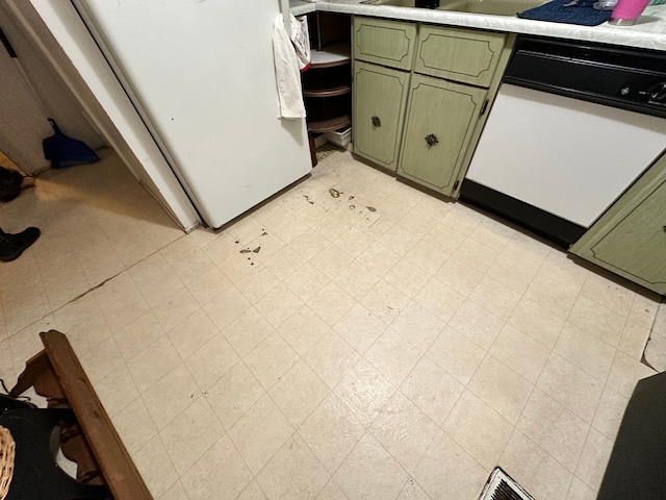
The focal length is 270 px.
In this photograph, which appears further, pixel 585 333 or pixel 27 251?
pixel 27 251

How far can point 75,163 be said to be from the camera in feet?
6.98

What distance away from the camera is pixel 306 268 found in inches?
56.7

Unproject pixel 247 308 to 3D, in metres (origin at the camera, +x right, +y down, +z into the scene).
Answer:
(-0.41, 0.28, 1.29)

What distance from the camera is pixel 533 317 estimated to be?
1.20 metres

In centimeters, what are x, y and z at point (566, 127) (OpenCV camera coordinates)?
(93, -49, 108)

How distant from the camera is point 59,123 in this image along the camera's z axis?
2080 mm

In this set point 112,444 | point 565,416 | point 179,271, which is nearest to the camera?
point 112,444

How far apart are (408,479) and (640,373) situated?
99 cm

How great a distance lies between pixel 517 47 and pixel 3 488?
73.8 inches

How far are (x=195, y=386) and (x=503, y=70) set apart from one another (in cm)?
179

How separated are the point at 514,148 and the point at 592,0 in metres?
0.58

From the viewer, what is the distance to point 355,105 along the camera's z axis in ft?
5.83

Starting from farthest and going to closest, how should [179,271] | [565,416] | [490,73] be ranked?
1. [179,271]
2. [490,73]
3. [565,416]

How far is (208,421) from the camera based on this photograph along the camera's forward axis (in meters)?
1.00

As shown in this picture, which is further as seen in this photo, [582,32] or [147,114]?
[147,114]

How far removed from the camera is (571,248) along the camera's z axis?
4.39 feet

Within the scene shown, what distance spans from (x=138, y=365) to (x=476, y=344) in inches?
56.1

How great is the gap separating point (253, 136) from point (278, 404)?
1280mm

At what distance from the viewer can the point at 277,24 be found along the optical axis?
47.9 inches

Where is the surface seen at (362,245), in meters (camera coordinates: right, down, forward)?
(0.17, -0.03, 1.53)

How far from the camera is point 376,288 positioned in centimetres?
134

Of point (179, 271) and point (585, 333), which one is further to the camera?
point (179, 271)
